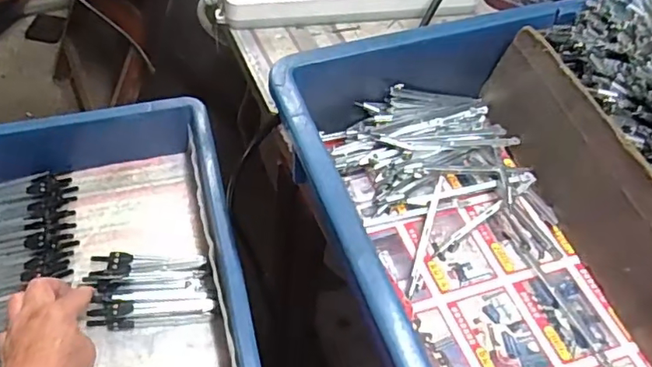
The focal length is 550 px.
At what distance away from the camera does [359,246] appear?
0.920ft

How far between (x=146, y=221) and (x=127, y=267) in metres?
0.059

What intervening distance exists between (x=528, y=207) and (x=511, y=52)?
4.24 inches

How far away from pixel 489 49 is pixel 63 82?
1099mm

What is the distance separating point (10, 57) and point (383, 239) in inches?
49.33

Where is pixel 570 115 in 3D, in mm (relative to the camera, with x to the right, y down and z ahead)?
(148, -41, 360)

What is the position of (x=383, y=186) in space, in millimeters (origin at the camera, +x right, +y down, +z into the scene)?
(38, 3, 384)

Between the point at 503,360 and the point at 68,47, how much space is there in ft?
3.754

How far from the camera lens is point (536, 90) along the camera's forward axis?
380 millimetres

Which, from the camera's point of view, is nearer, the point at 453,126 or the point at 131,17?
the point at 453,126

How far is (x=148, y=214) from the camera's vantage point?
1.808 feet

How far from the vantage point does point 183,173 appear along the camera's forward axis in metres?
0.585

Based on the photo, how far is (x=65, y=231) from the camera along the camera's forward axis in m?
0.518

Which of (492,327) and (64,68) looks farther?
(64,68)

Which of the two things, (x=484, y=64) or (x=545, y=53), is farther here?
(x=484, y=64)

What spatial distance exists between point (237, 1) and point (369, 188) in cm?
20.0

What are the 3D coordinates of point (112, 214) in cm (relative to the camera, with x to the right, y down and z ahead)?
(-21.9, 3.2, 54.4)

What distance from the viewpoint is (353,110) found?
402 millimetres

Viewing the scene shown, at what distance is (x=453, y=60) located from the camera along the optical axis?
1.336 ft

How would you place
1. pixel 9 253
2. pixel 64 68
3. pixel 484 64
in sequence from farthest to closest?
pixel 64 68
pixel 9 253
pixel 484 64

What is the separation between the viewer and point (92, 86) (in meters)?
1.150

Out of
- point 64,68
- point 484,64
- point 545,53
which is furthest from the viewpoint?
point 64,68

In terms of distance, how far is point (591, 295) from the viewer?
35.8 centimetres
